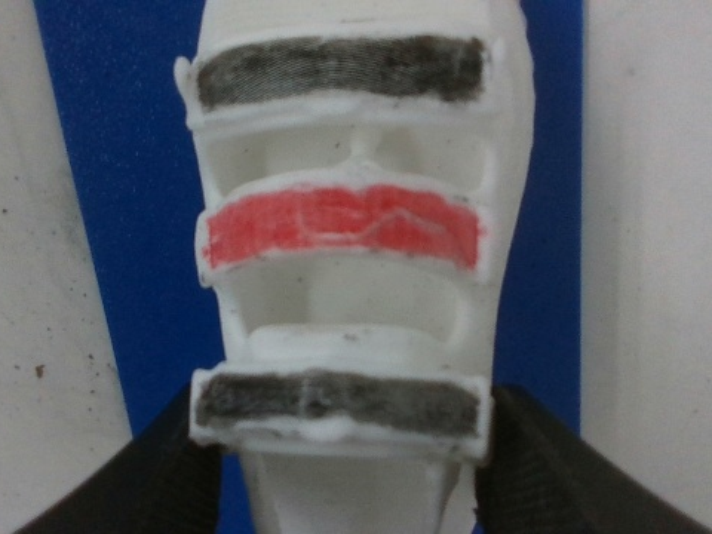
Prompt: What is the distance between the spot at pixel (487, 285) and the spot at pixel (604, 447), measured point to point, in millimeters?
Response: 62 mm

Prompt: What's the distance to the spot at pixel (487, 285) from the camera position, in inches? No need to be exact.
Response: 6 in

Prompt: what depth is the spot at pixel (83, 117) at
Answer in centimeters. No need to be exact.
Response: 14 cm

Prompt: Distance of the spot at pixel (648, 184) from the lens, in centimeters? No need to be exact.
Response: 16 cm

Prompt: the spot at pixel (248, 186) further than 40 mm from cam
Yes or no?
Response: Yes

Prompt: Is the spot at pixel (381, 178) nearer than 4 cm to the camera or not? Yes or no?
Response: No

